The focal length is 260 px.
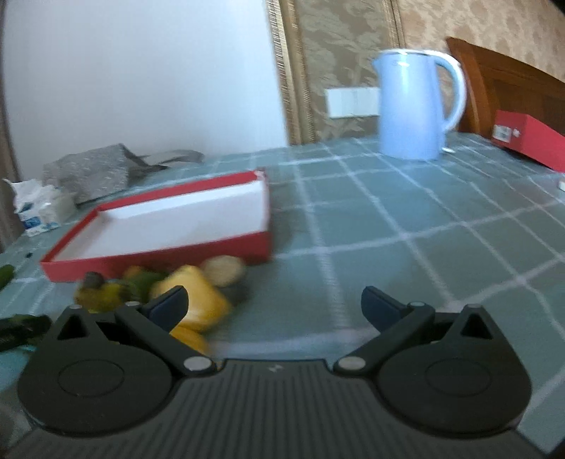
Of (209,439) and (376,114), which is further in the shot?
(376,114)

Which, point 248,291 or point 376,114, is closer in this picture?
point 248,291

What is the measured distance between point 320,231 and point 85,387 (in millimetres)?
276

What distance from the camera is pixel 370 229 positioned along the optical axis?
0.284 metres

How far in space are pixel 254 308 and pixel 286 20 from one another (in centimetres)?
76.3

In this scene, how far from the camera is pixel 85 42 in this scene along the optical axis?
2.008 ft

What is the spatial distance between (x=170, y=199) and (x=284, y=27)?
23.28 inches

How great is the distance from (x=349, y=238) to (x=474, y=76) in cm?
90.8

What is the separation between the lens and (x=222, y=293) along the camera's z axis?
0.193 meters

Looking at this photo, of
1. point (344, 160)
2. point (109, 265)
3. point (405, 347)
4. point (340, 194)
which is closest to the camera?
point (405, 347)

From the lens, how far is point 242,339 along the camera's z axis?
7.01 inches

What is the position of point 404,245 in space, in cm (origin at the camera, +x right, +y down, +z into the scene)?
(13.3, 2.2, 24.5)

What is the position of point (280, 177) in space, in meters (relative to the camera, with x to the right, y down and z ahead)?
(0.011, -0.084, 0.474)

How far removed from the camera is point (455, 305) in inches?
6.48

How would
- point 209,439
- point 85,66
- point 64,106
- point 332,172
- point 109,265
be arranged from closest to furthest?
1. point 209,439
2. point 109,265
3. point 332,172
4. point 85,66
5. point 64,106

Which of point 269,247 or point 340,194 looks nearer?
point 269,247

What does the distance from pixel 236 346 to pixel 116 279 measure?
181 millimetres

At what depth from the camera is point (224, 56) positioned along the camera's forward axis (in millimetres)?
714

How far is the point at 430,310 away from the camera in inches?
3.06

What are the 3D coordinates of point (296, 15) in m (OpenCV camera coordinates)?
(0.066, -0.611, 0.590)

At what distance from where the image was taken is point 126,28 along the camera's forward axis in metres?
0.622

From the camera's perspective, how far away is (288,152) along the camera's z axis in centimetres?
63.8

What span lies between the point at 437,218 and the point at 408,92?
0.312 m
